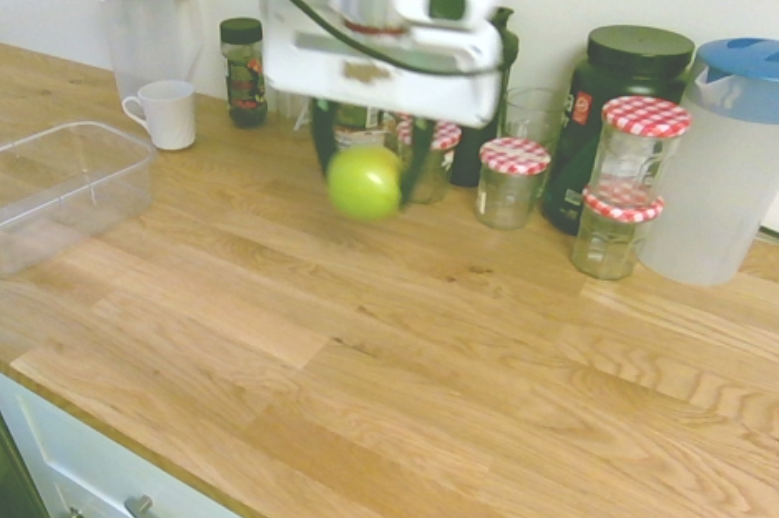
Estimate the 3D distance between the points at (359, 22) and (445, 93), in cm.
8.9
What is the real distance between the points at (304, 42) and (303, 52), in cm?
0.8
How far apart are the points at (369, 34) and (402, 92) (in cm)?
5.6
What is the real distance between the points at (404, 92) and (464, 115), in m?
0.053
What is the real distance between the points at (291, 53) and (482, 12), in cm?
16.6
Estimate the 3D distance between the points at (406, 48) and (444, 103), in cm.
5.3
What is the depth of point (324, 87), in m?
0.565
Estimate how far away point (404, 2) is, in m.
0.480
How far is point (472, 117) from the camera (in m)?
0.530
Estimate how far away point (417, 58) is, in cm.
52.2
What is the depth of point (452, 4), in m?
0.473
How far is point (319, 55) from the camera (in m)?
0.550
